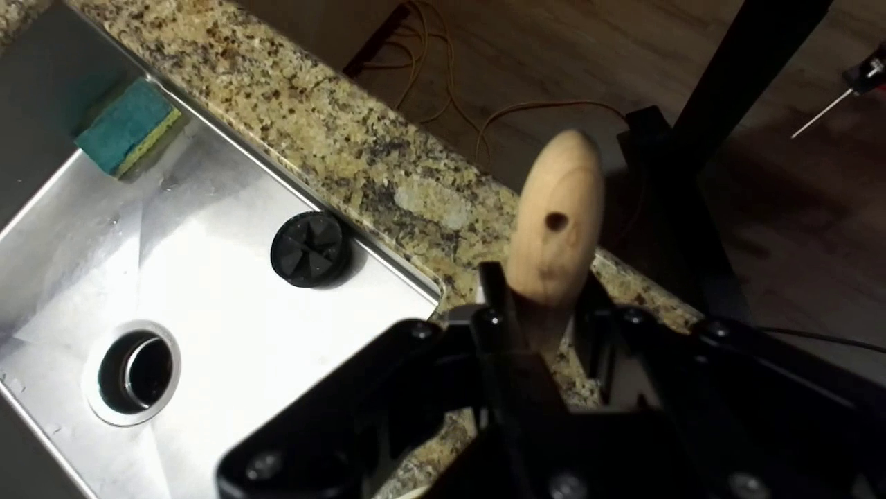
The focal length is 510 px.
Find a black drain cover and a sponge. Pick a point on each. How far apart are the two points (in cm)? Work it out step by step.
Black drain cover: at (309, 247), depth ~ 53.6 cm
Sponge: at (136, 118), depth ~ 61.1 cm
Offset across the image ~ 27.5 cm
Depth offset = 61.1 - 53.6 = 7.5 cm
Straight-line distance = sqrt(offset across the image**2 + depth offset**2) = sqrt(27.5**2 + 7.5**2) = 28.5 cm
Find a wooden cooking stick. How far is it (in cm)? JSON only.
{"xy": [555, 236], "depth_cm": 13.6}
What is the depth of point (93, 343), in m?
0.575
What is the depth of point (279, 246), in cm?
54.1
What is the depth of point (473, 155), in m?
1.302
